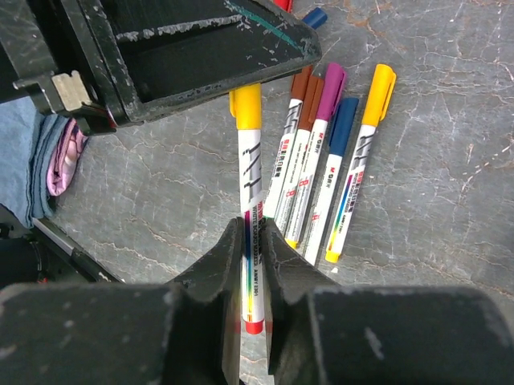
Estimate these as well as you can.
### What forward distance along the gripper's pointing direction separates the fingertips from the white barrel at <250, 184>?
around 0.8 centimeters

